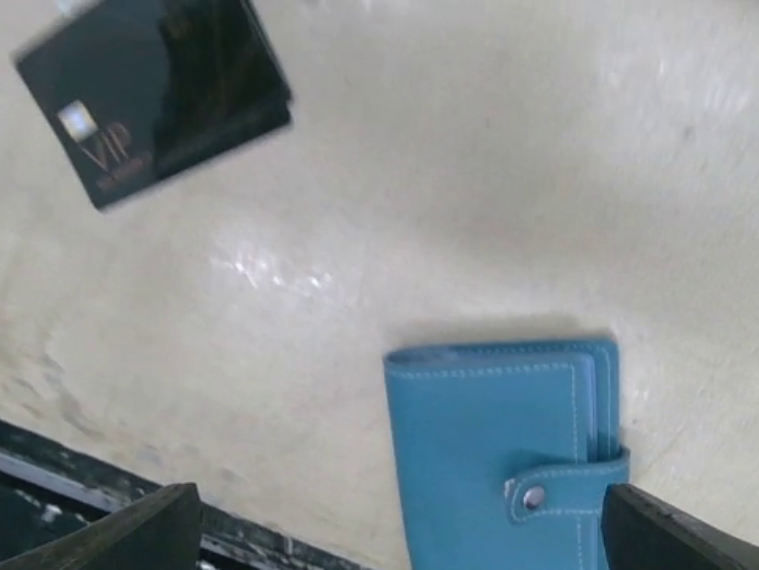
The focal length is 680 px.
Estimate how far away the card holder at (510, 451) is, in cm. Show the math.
True size: about 8.2 cm
Opposite edges: (399, 483), (627, 470)
Size in the image = sqrt((627 - 399)^2 + (483 - 470)^2) = 228 px
Distance from the camera = focal length * true size / size in the image = 680 * 8.2 / 228 = 24.5 cm
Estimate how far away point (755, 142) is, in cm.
20.6
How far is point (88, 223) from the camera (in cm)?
25.6
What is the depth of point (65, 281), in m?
0.27
